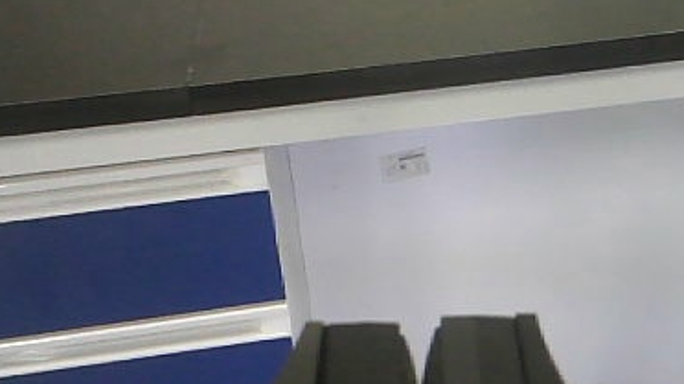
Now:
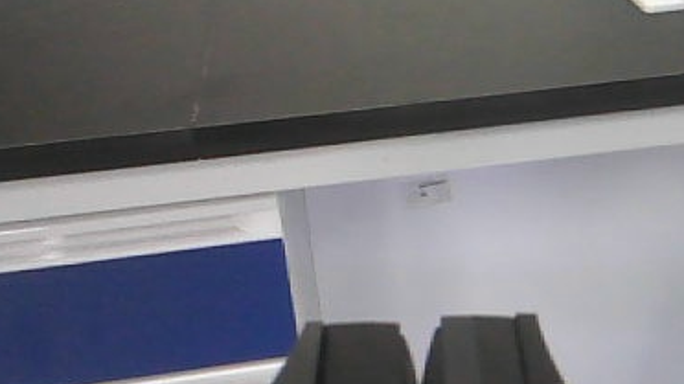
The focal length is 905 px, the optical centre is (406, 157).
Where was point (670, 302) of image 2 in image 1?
[639, 272]
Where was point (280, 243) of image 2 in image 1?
[266, 195]
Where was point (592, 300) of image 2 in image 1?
[565, 270]
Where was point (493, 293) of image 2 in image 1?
[471, 263]
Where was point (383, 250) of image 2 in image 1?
[366, 222]
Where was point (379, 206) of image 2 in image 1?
[362, 180]
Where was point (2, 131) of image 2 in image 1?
[13, 90]
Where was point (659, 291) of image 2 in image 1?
[628, 261]
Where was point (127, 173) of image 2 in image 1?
[127, 128]
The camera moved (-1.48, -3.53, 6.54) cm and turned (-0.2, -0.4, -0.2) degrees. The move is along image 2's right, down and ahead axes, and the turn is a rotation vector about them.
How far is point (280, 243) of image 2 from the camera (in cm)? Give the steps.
In image 1: (266, 195)
Lens distortion: small
With the camera's turn undone = (266, 195) rotated by (0.2, 0.4, 0.2) degrees = (272, 191)
Shift in y = 191 - 243 = -52 px
Pixels from centre = 191 - 157 = 34 px
Depth = (focal length * move down - pixels from centre * move ahead) / shift = (905 * (-3.53) - 34 * 6.54) / (-52) = (-3194.65 - 222.36) / (-52) = -3417.01 / (-52) = 65.7 cm
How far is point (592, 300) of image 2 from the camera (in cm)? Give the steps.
In image 1: (565, 270)
Lens distortion: small
With the camera's turn undone = (565, 270) rotated by (0.2, 0.4, 0.2) degrees = (571, 267)
Shift in y = 267 - 300 = -33 px
Pixels from centre = 267 - 157 = 110 px
Depth = (focal length * move down - pixels from centre * move ahead) / shift = (905 * (-3.53) - 110 * 6.54) / (-33) = (-3194.65 - 719.4) / (-33) = -3914.05 / (-33) = 118.6 cm
